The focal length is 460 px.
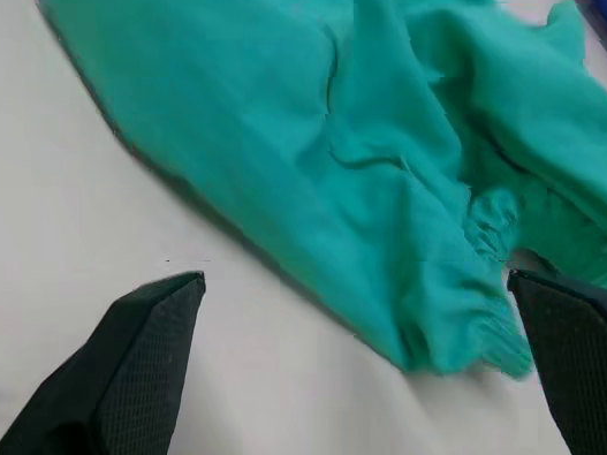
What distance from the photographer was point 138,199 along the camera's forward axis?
0.14 m

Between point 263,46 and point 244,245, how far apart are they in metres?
0.06

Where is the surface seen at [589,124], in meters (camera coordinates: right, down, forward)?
(0.122, -0.044, 0.192)

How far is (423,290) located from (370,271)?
0.02 meters

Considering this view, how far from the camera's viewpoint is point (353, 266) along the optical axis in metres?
0.16

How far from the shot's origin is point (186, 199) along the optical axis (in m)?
0.15

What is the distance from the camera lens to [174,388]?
82mm

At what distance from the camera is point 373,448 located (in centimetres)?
15.0

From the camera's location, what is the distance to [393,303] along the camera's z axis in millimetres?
168

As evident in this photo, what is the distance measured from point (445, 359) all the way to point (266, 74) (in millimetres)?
112

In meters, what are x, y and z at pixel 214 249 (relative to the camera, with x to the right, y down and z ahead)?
(-0.029, 0.007, 0.151)

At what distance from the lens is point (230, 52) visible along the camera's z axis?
0.13 m

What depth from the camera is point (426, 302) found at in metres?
0.16

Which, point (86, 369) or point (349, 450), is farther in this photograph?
point (349, 450)

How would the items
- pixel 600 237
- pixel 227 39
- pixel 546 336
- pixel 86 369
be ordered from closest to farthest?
pixel 86 369 → pixel 546 336 → pixel 227 39 → pixel 600 237

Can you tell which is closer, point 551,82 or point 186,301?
point 186,301

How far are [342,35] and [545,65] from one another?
0.09 meters

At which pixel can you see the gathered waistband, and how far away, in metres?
(491, 334), 0.164 metres
